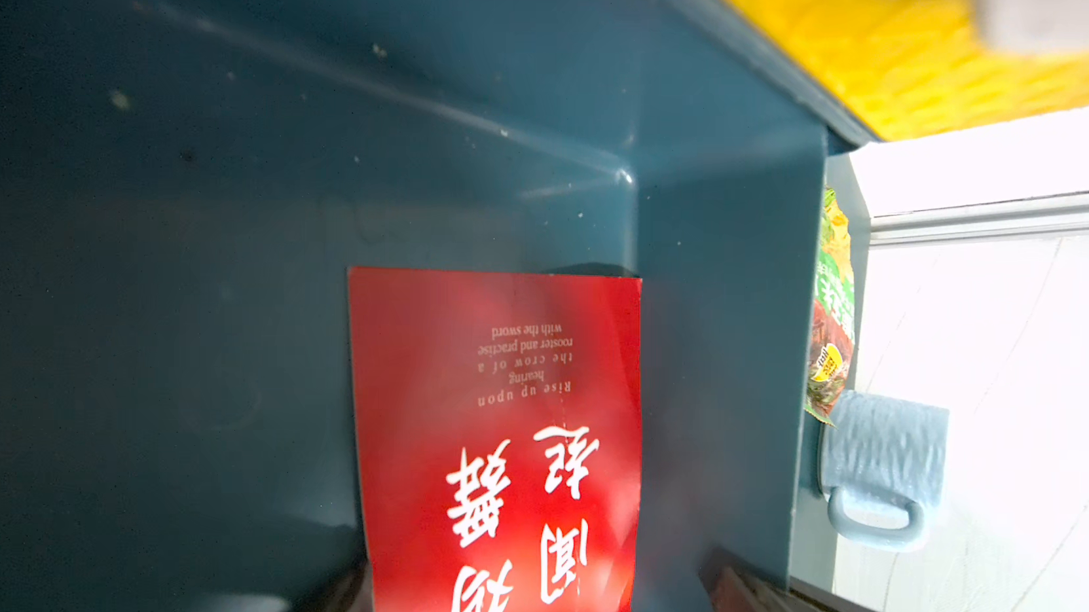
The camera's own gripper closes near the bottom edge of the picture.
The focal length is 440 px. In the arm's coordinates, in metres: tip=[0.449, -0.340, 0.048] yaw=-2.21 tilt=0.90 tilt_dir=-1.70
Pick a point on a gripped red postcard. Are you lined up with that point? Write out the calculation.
Gripped red postcard: at (493, 363)
Spot straight below the gripper: (507, 575)
Error right in the picture ≈ -0.003 m
Error up in the picture ≈ 0.048 m
Picture right, in the arm's axes = (cos(yaw), sin(yaw)) = (cos(-2.21), sin(-2.21)) = (-0.597, -0.803)
Picture up, in the arm's axes = (-sin(yaw), cos(yaw)) = (0.803, -0.597)
Move = error right × picture right + error up × picture up = -0.003 × (-0.597, -0.803) + 0.048 × (0.803, -0.597) = (0.040, -0.026) m
Goal = tip + move = (0.449, -0.340) + (0.040, -0.026) = (0.489, -0.366) m
Distance to move = √(0.040² + (-0.026)²) = 0.048 m
Lined up (within 0.02 m)? 0.048 ≥ 0.02, so no
